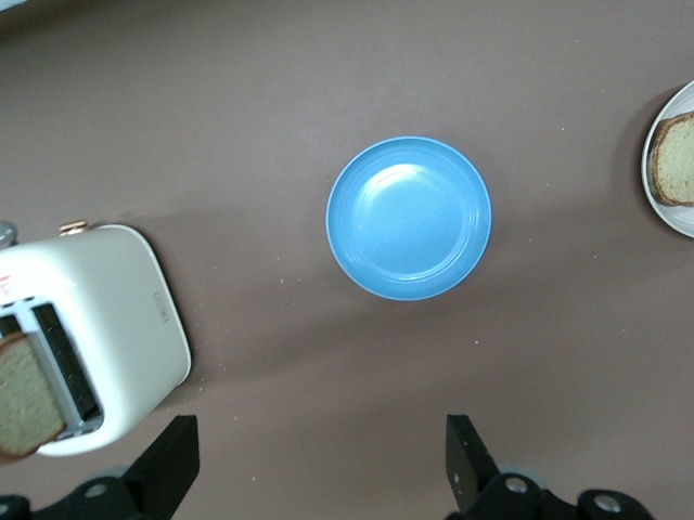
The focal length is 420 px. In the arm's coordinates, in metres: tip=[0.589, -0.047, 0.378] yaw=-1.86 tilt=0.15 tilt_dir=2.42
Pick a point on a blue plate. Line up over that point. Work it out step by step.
Blue plate: at (408, 216)
Where the gripper would land: (361, 246)
Error right in the image: about 0.059 m
Error up in the image: about 0.036 m
Image right, in the arm's axes = (cos(yaw), sin(yaw)) = (cos(-1.86), sin(-1.86)) = (-0.285, -0.958)
Image up, in the arm's axes = (-sin(yaw), cos(yaw)) = (0.958, -0.285)
Move = error right * image right + error up * image up = 0.059 * (-0.285, -0.958) + 0.036 * (0.958, -0.285) = (0.018, -0.067) m
Goal = tip + move = (0.589, -0.047) + (0.018, -0.067) = (0.607, -0.114) m
Length of the move = sqrt(0.018^2 + (-0.067)^2) = 0.069 m
Already lined up (within 0.02 m)? 0.069 >= 0.02, so no
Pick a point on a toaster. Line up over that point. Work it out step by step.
Toaster: at (85, 291)
Where the gripper would land: (361, 246)
Error right in the image: about -0.266 m
Error up in the image: about -0.014 m
Image right, in the arm's axes = (cos(yaw), sin(yaw)) = (cos(-1.86), sin(-1.86)) = (-0.285, -0.958)
Image up, in the arm's axes = (-sin(yaw), cos(yaw)) = (0.958, -0.285)
Move = error right * image right + error up * image up = -0.266 * (-0.285, -0.958) + (-0.014) * (0.958, -0.285) = (0.062, 0.259) m
Goal = tip + move = (0.589, -0.047) + (0.062, 0.259) = (0.651, 0.212) m
Length of the move = sqrt(0.062^2 + 0.259^2) = 0.266 m
Already lined up (within 0.02 m)? 0.266 >= 0.02, so no
